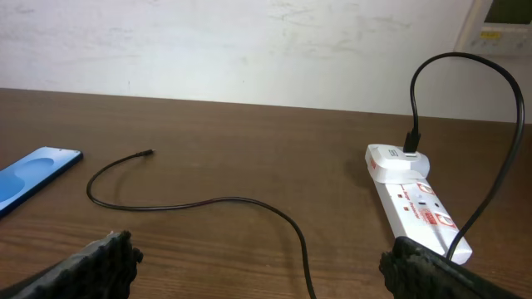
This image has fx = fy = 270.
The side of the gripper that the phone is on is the left.
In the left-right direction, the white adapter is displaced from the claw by 17.2 centimeters right.
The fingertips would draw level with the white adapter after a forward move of 17.1 centimeters.
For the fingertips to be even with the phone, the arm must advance 23.8 centimeters.
